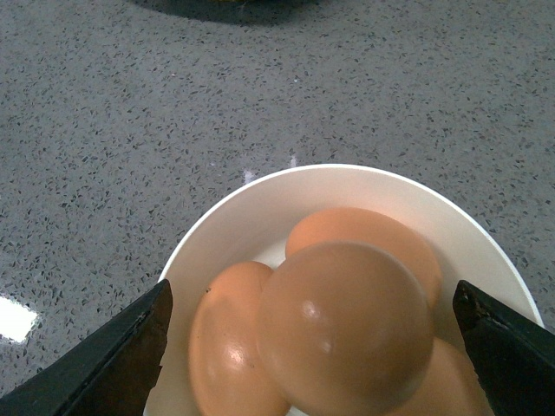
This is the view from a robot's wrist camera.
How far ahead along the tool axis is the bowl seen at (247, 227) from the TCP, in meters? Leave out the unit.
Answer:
0.032
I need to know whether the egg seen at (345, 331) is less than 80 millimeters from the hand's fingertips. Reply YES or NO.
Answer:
YES
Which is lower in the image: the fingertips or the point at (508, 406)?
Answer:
the point at (508, 406)
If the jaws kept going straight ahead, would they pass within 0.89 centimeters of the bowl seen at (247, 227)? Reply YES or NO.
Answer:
NO
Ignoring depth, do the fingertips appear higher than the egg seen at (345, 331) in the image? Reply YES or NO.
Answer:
YES
